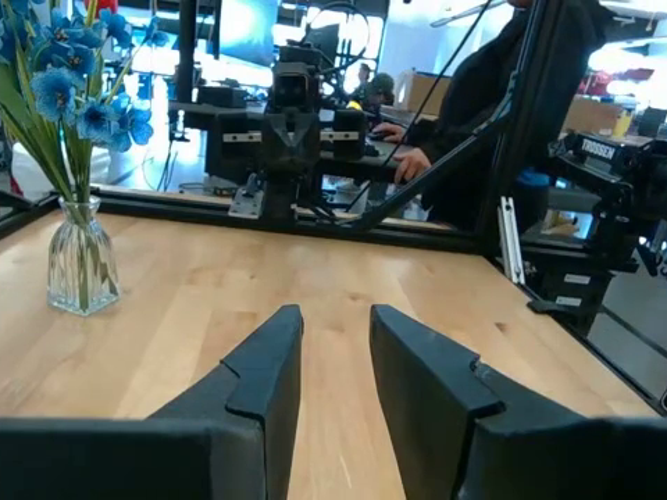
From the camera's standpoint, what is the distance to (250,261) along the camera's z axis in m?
0.641

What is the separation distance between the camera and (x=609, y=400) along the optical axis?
45.3 cm

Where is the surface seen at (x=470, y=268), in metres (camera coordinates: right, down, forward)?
(0.222, 0.031, 0.757)

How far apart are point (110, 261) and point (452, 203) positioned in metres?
0.655

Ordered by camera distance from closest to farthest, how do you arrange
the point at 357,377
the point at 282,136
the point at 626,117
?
the point at 357,377, the point at 282,136, the point at 626,117

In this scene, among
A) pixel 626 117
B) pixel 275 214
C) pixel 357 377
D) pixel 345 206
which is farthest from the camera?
pixel 626 117

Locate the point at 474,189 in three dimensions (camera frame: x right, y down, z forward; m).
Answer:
(0.261, -0.112, 0.866)

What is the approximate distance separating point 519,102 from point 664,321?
10.608ft

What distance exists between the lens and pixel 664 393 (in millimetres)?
442

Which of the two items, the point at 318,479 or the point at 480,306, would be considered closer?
the point at 318,479

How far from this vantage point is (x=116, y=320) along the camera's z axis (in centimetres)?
43.7

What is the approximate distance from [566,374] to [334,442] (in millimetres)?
285

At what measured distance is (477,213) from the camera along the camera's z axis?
33.21 inches

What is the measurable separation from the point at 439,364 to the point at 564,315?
624 millimetres

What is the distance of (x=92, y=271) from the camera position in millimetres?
444

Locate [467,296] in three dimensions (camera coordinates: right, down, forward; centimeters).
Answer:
(18.5, 6.5, 64.6)

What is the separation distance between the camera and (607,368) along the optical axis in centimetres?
51.5

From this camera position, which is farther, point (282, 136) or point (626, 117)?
point (626, 117)

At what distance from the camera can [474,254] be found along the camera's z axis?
32.83 inches

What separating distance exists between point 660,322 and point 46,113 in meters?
3.786

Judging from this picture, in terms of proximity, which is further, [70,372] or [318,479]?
[70,372]

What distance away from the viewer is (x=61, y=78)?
1.041 ft

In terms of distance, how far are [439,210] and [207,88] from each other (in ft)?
2.744
